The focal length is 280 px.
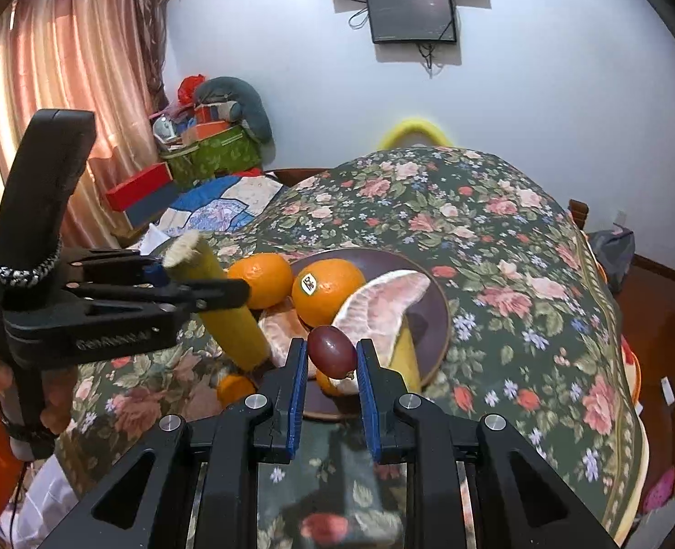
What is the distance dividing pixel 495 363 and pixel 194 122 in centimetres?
180.5

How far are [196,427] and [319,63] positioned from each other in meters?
1.607

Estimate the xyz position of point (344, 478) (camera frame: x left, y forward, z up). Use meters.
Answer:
(-0.005, 0.149, -0.132)

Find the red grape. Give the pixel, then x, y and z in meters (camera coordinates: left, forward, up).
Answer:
(331, 349), at (0.002, 0.108, -0.030)

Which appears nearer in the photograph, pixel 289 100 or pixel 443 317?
pixel 443 317

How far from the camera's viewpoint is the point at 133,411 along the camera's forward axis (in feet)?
0.605

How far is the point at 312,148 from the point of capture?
1.545m

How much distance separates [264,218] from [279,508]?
1.740 ft

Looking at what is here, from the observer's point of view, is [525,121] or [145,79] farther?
[145,79]

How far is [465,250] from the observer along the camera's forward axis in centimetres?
35.7

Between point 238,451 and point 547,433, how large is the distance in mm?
225

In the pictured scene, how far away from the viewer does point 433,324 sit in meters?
0.228

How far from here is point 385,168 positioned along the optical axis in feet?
1.873

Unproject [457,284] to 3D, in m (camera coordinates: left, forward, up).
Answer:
(-0.129, 0.282, -0.010)

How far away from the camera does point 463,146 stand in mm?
1194

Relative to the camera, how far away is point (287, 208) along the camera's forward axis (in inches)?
22.17

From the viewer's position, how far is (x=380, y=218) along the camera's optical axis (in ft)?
1.570

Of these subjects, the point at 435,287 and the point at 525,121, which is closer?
the point at 435,287
